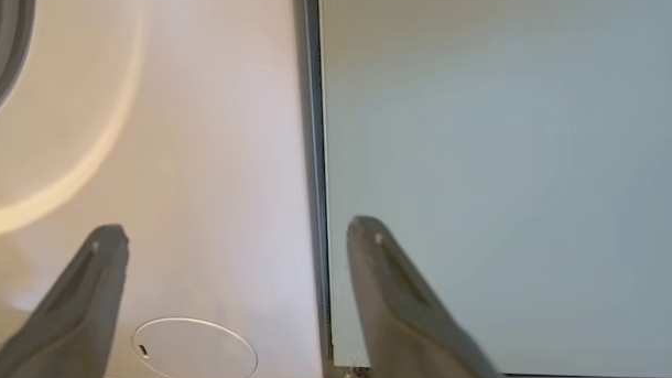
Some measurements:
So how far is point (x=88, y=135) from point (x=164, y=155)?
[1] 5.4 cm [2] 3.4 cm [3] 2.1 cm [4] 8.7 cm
1
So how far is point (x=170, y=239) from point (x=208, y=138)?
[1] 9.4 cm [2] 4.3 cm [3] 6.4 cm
1
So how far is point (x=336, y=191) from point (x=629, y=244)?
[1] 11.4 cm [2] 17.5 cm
2
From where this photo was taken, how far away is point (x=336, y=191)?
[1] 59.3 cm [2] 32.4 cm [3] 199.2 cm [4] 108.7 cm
2
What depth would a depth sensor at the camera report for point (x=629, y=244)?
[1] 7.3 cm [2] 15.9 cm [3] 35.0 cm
3
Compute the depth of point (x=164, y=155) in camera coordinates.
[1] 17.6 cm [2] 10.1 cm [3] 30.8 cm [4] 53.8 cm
3
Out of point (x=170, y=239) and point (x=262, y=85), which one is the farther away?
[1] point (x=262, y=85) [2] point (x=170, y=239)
2
